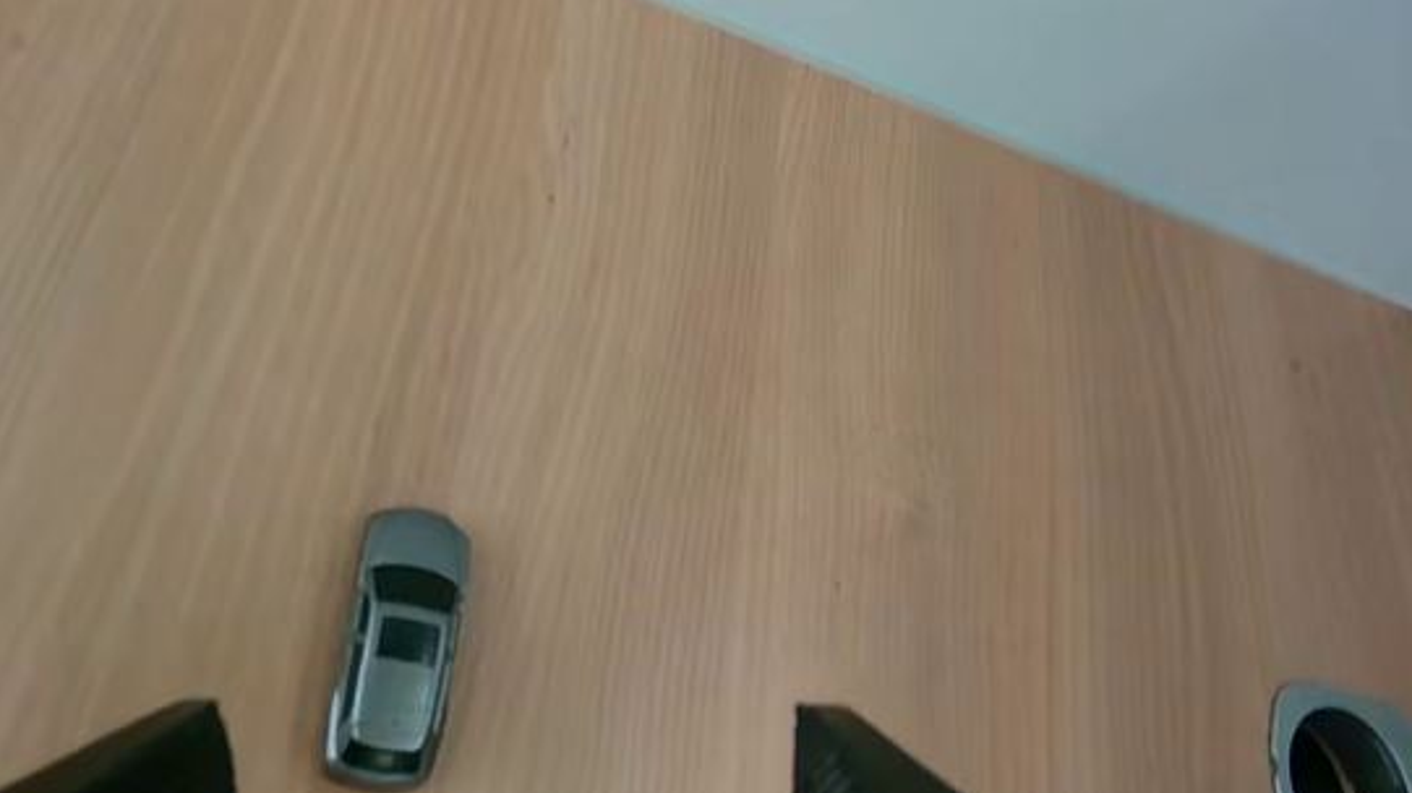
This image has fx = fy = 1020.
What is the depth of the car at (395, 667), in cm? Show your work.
True size ~ 6.6 cm
Edge pixels: (372, 786), (427, 512)
Size in the image = sqrt((427 - 372)**2 + (786 - 512)**2) = 279 px
Depth = focal length * true size / size in the image = 1020 * 6.6 / 279 = 24.1 cm
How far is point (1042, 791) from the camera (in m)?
0.302
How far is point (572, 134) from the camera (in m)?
0.325
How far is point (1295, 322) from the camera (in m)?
0.424
